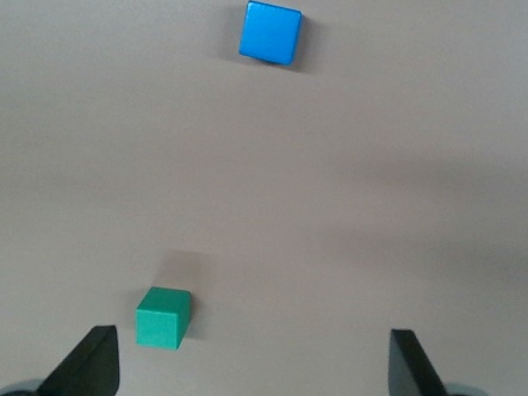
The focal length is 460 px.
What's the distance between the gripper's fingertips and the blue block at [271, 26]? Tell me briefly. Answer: Estimated at 32.6 cm.
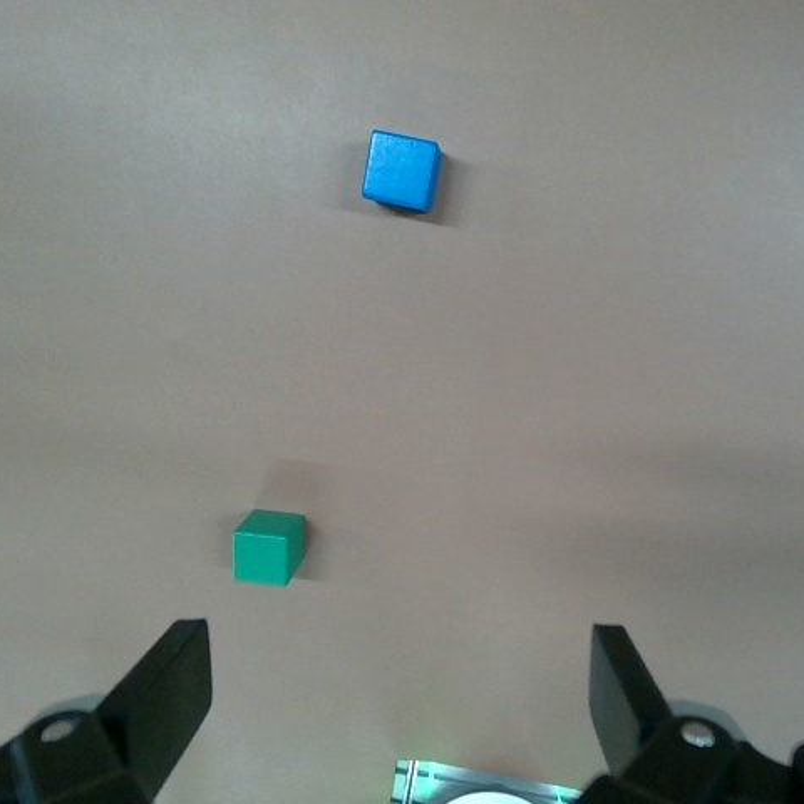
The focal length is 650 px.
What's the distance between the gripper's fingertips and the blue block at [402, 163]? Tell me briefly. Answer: Estimated at 39.9 cm.
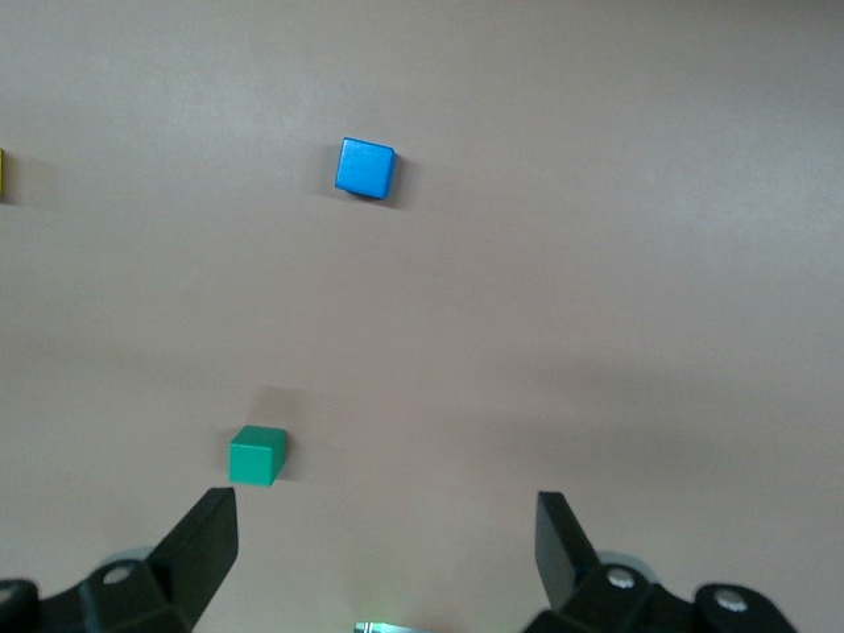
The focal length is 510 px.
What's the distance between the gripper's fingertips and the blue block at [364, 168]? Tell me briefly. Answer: Estimated at 39.9 cm.
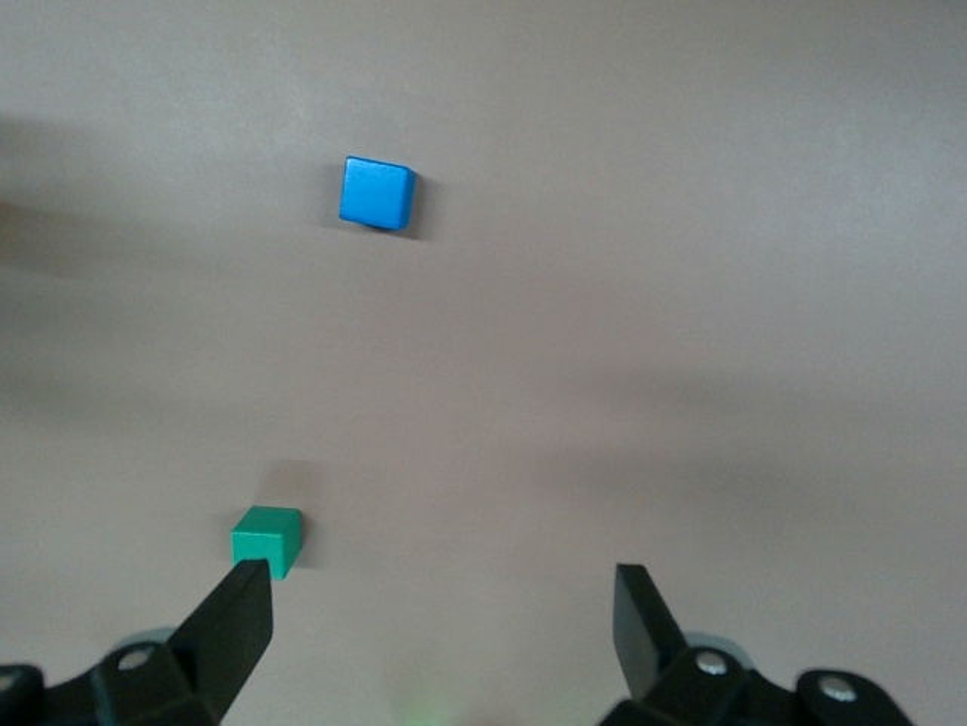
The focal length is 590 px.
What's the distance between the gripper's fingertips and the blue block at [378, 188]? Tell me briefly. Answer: Estimated at 36.8 cm.
